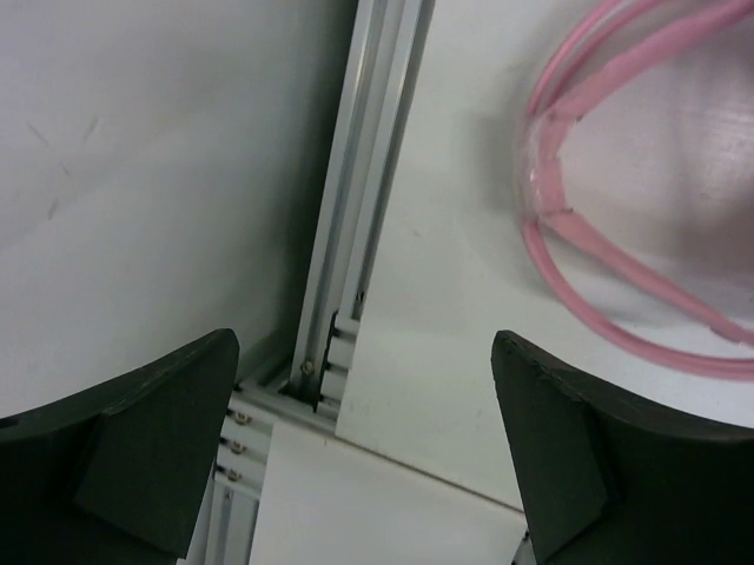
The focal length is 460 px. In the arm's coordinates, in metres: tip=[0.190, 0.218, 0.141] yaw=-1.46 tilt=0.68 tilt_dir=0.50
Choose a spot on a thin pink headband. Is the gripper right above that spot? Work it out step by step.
Thin pink headband: pixel (554, 111)
Spot straight below the gripper: (441, 255)
Offset right in the image ≈ 0.058 m
Offset up in the image ≈ 0.081 m
Image right, in the arm's axes = (cos(yaw), sin(yaw)) = (cos(-1.46), sin(-1.46)) = (0.111, -0.994)
Image up, in the arm's axes = (-sin(yaw), cos(yaw)) = (0.994, 0.111)
Move = offset right × image right + offset up × image up = 0.058 × (0.111, -0.994) + 0.081 × (0.994, 0.111) = (0.087, -0.049) m
Target = tip + move = (0.190, 0.218) + (0.087, -0.049) = (0.277, 0.169) m
Distance to move = √(0.087² + (-0.049)²) = 0.100 m
Lined up (within 0.02 m)? 0.100 ≥ 0.02, so no
